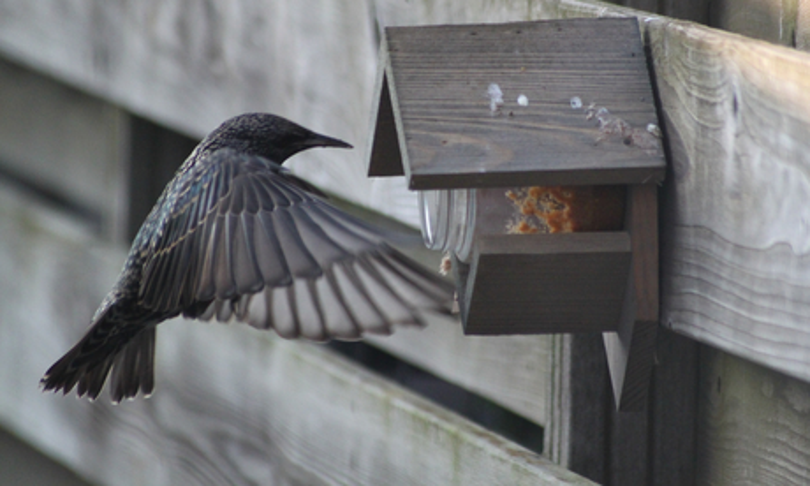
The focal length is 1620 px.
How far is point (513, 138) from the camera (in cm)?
87.1
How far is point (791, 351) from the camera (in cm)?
79.8
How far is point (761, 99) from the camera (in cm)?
80.7
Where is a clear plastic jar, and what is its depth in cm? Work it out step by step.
Pixel: (515, 213)
Endpoints: (421, 220), (624, 205)
Apparent size = √((624 − 421)² + (220 − 205)²) = 204 px
Actual size ≈ 11.5 cm
Distance = focal length × actual size ÷ apparent size = 1620 × 11.5 ÷ 204 = 91.3 cm
